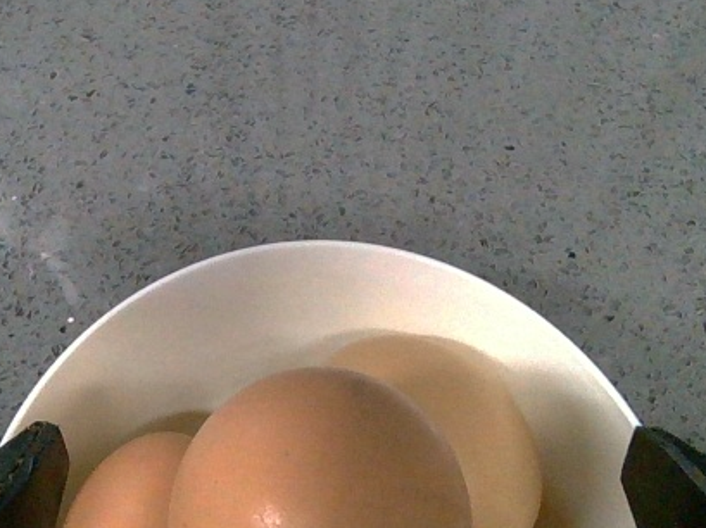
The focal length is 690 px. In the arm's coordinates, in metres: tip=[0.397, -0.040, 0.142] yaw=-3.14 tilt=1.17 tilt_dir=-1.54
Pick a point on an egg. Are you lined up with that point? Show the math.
Egg: at (320, 520)
Going straight down, the gripper lands at: (331, 445)
Gap right in the picture ≈ -0.002 m
Gap up in the picture ≈ -0.016 m
Picture right, in the arm's axes = (cos(yaw), sin(yaw)) = (cos(-3.14), sin(-3.14)) = (-1.000, -0.002)
Picture up, in the arm's axes = (-sin(yaw), cos(yaw)) = (0.002, -1.000)
Move = gap right × picture right + gap up × picture up = -0.002 × (-1.000, -0.002) + (-0.016) × (0.002, -1.000) = (0.002, 0.016) m
New position = tip + move = (0.397, -0.040) + (0.002, 0.016) = (0.399, -0.024) m
Distance to move = √(0.002² + 0.016²) = 0.016 m
Lined up (within 0.02 m)? 0.016 < 0.02, so yes
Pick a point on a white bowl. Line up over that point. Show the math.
White bowl: at (244, 316)
Going straight down, the gripper lands at: (331, 445)
Gap right in the picture ≈ -0.017 m
Gap up in the picture ≈ 0.042 m
Picture right, in the arm's axes = (cos(yaw), sin(yaw)) = (cos(-3.14), sin(-3.14)) = (-1.000, -0.002)
Picture up, in the arm's axes = (-sin(yaw), cos(yaw)) = (0.002, -1.000)
Move = gap right × picture right + gap up × picture up = -0.017 × (-1.000, -0.002) + 0.042 × (0.002, -1.000) = (0.017, -0.042) m
New position = tip + move = (0.397, -0.040) + (0.017, -0.042) = (0.414, -0.082) m
Distance to move = √(0.017² + (-0.042)²) = 0.045 m
Lined up already (within 0.02 m)? 0.045 ≥ 0.02, so no
